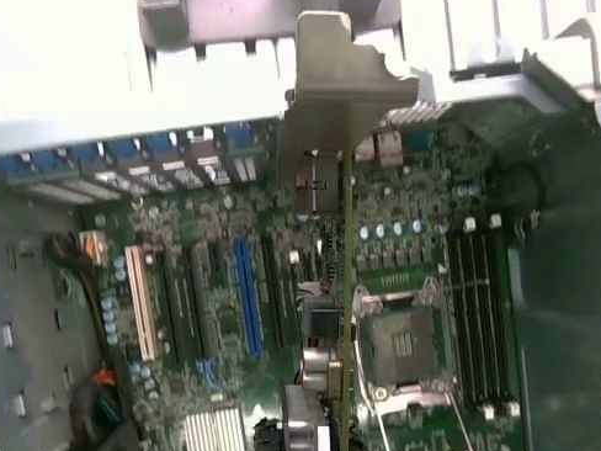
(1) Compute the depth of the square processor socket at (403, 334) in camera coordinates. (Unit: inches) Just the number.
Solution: 15.0
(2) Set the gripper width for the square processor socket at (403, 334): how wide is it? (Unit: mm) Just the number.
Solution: 49
